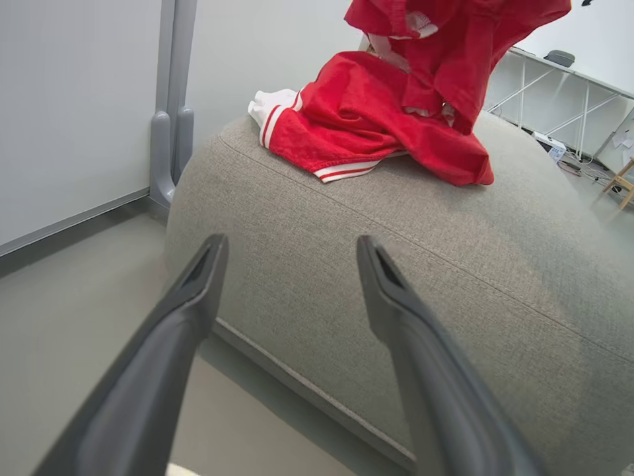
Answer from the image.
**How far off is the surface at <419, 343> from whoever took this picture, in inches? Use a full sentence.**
The surface at <419, 343> lies at roughly 2.9 in from the camera.

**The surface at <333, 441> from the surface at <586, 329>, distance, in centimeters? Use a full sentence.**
The real-world distance between the surface at <333, 441> and the surface at <586, 329> is approximately 33.7 cm.

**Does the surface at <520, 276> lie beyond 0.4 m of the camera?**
No.

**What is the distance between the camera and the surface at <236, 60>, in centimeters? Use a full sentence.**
The depth of the surface at <236, 60> is 69.4 cm.

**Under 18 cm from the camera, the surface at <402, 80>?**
No.

